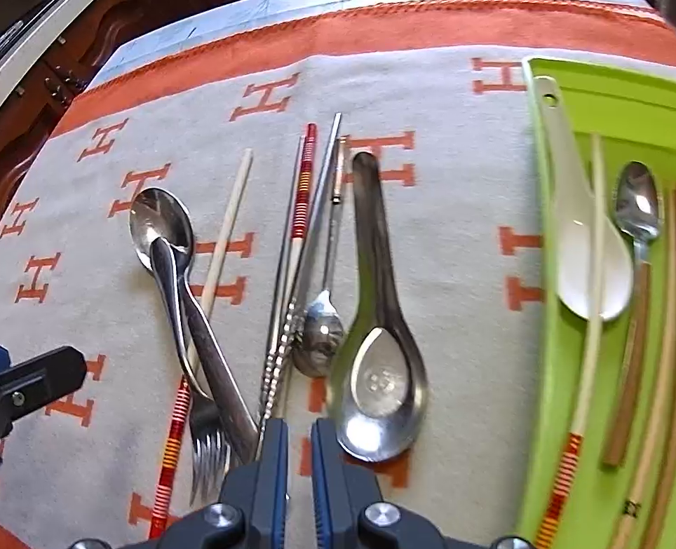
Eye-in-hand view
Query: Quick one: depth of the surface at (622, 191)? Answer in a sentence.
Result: Looking through the camera, the surface at (622, 191) is about 174 mm away.
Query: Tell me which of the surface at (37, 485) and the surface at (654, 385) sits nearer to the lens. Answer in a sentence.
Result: Comparing the surface at (37, 485) and the surface at (654, 385), the smaller distance from the camera belongs to the surface at (654, 385).
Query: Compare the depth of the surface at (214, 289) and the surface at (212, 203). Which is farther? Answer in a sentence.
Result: Between the surface at (214, 289) and the surface at (212, 203), the one lying at greater depth is the surface at (212, 203).
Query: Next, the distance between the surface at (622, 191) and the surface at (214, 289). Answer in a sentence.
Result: The distance of the surface at (622, 191) from the surface at (214, 289) is about 217 mm.
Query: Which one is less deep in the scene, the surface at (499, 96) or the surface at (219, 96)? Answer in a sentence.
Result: Weighing the surface at (499, 96) against the surface at (219, 96) for camera distance, the nearer is the surface at (499, 96).
